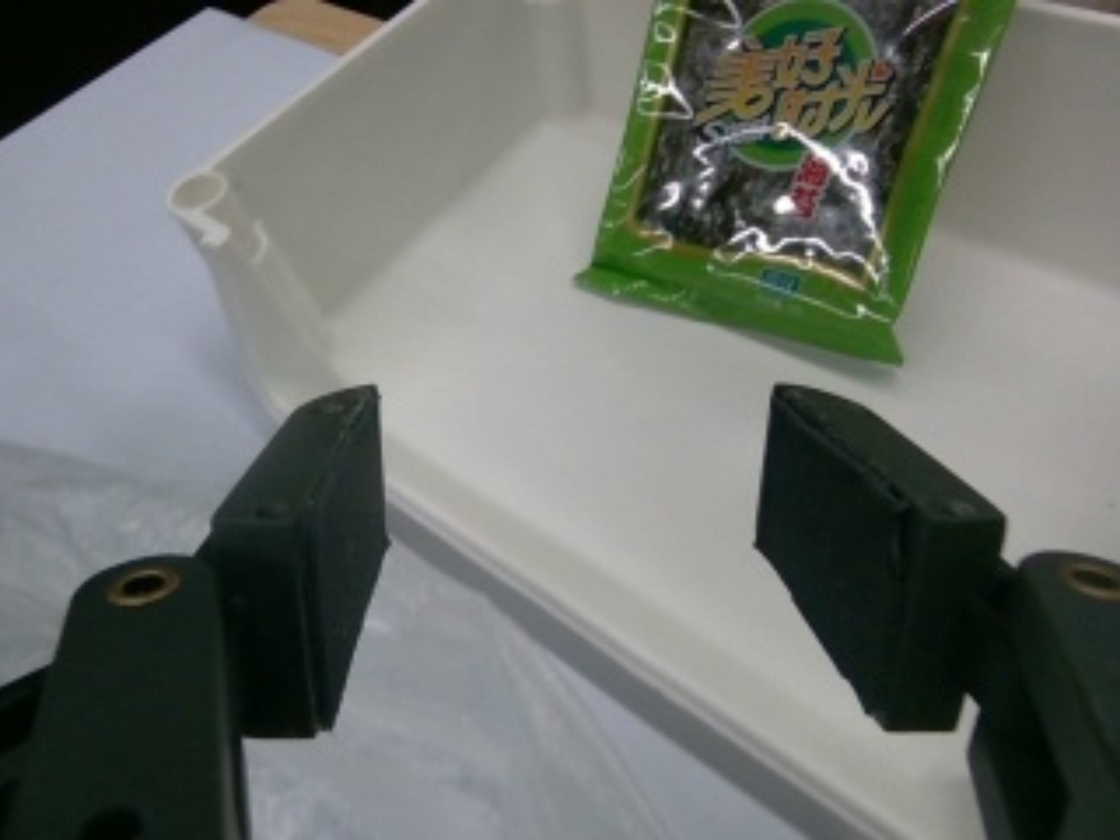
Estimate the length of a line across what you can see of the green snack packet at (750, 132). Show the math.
Real size ≈ 10.1 cm
Edges: (636, 100), (939, 185)
Apparent size = √((939 - 636)² + (185 - 100)²) = 315 px
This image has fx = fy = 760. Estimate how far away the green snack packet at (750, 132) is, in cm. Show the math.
Depth = focal length × real size / apparent size = 760 × 10.1 / 315 = 24.4 cm
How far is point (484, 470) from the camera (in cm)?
25.0
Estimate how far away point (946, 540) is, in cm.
7.2
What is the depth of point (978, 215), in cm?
26.2
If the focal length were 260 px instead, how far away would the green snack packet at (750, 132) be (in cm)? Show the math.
Depth = focal length × real size / apparent size = 260 × 10.1 / 315 = 8.3 cm
